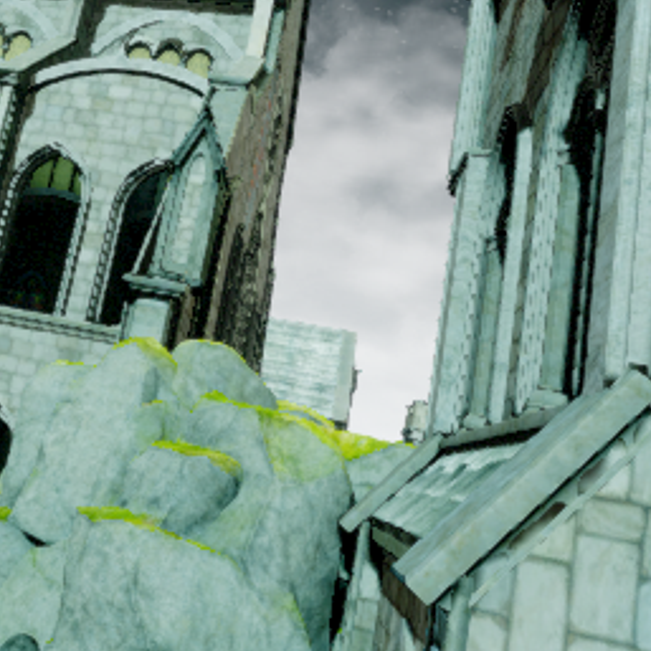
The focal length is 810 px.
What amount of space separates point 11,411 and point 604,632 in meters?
16.2

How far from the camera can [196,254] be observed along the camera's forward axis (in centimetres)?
1483

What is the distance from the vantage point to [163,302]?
47.3ft

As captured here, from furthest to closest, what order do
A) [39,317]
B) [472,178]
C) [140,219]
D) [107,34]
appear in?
[140,219], [107,34], [39,317], [472,178]

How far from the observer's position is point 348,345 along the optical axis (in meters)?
51.7

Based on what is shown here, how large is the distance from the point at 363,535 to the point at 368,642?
133 cm

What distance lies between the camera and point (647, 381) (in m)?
5.30

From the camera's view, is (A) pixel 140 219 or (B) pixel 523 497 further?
(A) pixel 140 219

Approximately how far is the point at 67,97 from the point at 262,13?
6.74 meters

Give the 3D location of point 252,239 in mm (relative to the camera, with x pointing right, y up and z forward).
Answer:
(-2546, 2833, 26398)

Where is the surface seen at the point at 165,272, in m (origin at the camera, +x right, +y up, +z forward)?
(-3.01, 0.99, 14.71)

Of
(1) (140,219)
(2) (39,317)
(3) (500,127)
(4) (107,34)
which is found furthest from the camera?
(1) (140,219)

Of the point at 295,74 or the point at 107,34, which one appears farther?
the point at 295,74

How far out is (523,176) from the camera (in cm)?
1015

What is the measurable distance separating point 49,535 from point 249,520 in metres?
3.53

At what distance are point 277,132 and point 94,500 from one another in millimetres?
20873

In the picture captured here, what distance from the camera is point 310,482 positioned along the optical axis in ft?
39.5

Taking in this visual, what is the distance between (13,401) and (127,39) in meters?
12.4

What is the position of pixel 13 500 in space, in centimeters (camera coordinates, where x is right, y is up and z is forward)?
(-541, -304, 1345)

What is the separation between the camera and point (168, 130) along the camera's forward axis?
20294 millimetres

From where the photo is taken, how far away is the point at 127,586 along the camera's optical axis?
10.7 m

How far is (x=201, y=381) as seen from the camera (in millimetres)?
13746

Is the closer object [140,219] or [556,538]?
[556,538]
